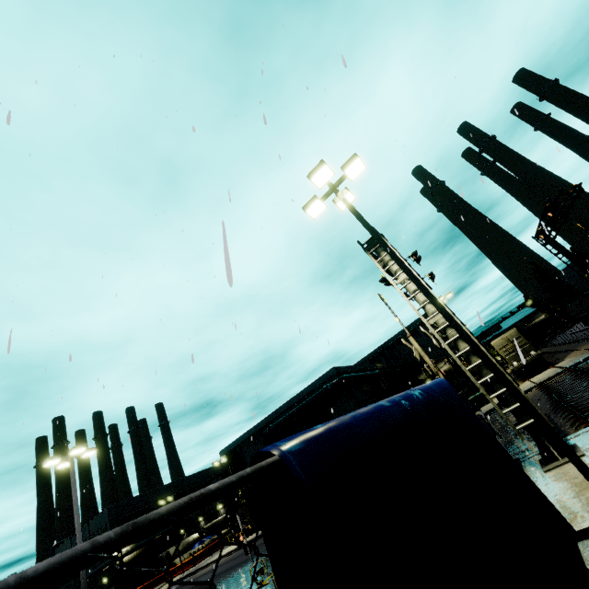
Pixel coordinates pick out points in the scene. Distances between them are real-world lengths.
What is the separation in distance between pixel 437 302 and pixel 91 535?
80.3m

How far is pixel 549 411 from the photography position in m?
13.8

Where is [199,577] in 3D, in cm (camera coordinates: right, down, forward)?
(-976, 2899, 3017)

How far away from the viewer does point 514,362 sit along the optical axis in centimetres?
2728

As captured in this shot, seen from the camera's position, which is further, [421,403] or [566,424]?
[566,424]

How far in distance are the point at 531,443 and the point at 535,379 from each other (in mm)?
16335

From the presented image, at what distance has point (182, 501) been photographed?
2.40 ft

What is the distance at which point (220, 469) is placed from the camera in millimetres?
77188

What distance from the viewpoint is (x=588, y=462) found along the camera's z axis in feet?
23.1

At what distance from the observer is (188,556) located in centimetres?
4806

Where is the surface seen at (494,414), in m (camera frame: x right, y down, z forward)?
(14.62, 8.77, 21.52)

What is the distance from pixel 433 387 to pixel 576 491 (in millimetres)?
6129

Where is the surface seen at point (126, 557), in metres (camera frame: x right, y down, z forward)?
(-30.17, 47.20, 52.91)

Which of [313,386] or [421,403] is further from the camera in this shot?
[313,386]

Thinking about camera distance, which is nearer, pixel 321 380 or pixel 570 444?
pixel 570 444

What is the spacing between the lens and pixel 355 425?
4.80 ft

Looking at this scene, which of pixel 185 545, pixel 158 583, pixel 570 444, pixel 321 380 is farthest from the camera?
pixel 185 545

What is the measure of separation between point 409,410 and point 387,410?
1.21 ft

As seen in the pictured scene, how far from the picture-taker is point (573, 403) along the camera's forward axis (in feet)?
40.8

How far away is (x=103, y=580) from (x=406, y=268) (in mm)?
77662

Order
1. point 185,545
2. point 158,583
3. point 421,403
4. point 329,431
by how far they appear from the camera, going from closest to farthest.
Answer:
point 329,431 < point 421,403 < point 158,583 < point 185,545

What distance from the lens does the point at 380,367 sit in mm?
47062

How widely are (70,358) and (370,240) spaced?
10.7 meters
